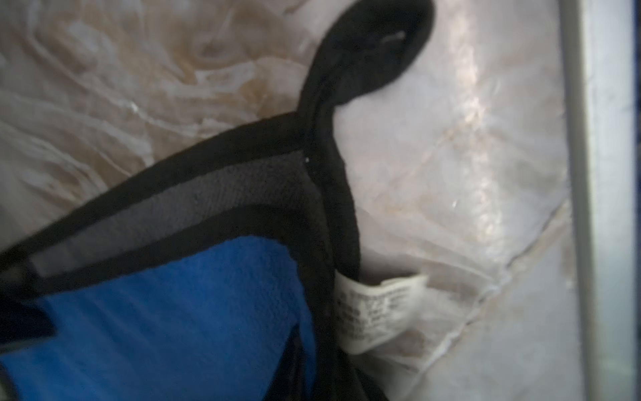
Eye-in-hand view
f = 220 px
Prompt: How far off is the surface at <577, 309> from whoever took this picture? (Unit: inches)
Response: 2.7 in

Prompt: Does the surface at <383, 362> lie farther from the camera than the surface at <190, 20>? Answer yes or no.
Response: Yes

Prompt: Is the surface at <59, 77> less than 1.5 in out from the lens? Answer yes or no.
Response: No

Prompt: Find the distance between the surface at <527, 219> and the camera. (Unit: inches)
Response: 2.5 in

Prompt: What depth would a depth sensor at the camera report for the surface at <445, 353>? (Unit: inches)
Response: 3.3 in

Prompt: For this image, determine the depth of the surface at <502, 387>. (Unit: inches)
Response: 3.2 in

Prompt: Give an estimate of the distance between the surface at <527, 219> and the surface at <445, 353>. (Unit: inches)
Response: 2.1 in

